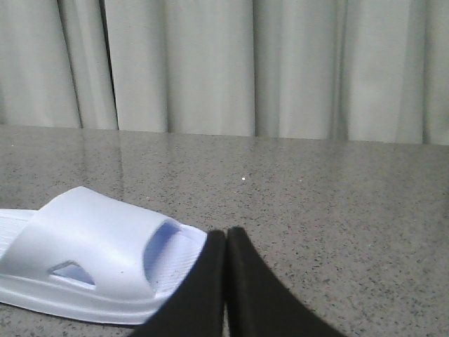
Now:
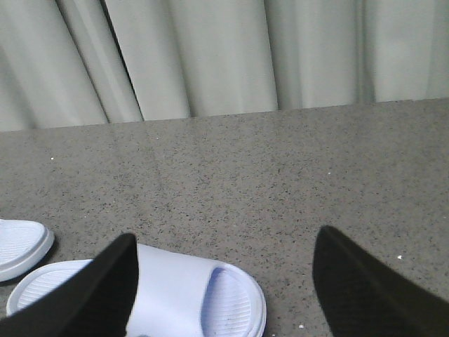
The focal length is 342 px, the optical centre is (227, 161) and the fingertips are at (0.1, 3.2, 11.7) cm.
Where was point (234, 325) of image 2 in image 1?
[180, 275]
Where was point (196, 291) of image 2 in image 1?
[140, 234]
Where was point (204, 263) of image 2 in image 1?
[153, 214]
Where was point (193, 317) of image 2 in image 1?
[135, 255]
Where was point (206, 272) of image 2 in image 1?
[154, 222]
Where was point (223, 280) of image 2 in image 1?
[177, 240]
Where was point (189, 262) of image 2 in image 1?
[136, 211]
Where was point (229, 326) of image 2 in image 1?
[175, 276]
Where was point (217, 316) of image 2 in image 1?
[163, 270]
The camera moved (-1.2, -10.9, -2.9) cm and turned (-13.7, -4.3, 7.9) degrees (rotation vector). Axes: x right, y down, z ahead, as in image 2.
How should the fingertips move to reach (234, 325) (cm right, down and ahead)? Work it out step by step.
Same point in image 1: (180, 275)
Lens distortion: small
With the camera's turn undone = (180, 275) rotated by (13.7, 4.3, -7.9) degrees = (217, 192)
Parallax in y = 192 - 325 = -133 px
Pixels from centre = 192 - 161 = 31 px
Depth = (focal length · move down - pixels from centre · move ahead) / parallax = (342 · (-10.9) - 31 · (-2.9)) / (-133) = (-3727.8 - (-89.9)) / (-133) = -3637.9 / (-133) = 27.4 cm
Right of the camera = (x - centre x) · depth / focal length = (234 - 227) · 27.4 / 342 = 0.6 cm
Down from the camera = (y - centre y) · depth / focal length = (325 - 161) · 27.4 / 342 = 13.1 cm
From the fingertips = (right, down, depth) - fingertips = (0.6, 13.1, 27.4) - (0.1, 3.2, 11.7) = (0.5, 9.9, 15.7) cm
Is that point where the fingertips would close? no
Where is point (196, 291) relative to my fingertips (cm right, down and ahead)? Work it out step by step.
Same point in image 1: (140, 234)
Lens distortion: small
With the camera's turn undone = (140, 234) rotated by (13.7, 4.3, -7.9) degrees = (174, 160)
Parallax in y = 160 - 291 = -131 px
Pixels from centre = 160 - 161 = -1 px
Depth = (focal length · move down - pixels from centre · move ahead) / parallax = (342 · (-10.9) - (-1) · (-2.9)) / (-131) = (-3727.8 - 2.9) / (-131) = -3730.7 / (-131) = 28.5 cm
Right of the camera ≈ -2.5 cm
Down from the camera ≈ 10.7 cm
From the fingertips = (right, down, depth) - fingertips = (-2.5, 10.7, 28.5) - (0.1, 3.2, 11.7) = (-2.6, 7.5, 16.8) cm
Is that point where the fingertips would close? no
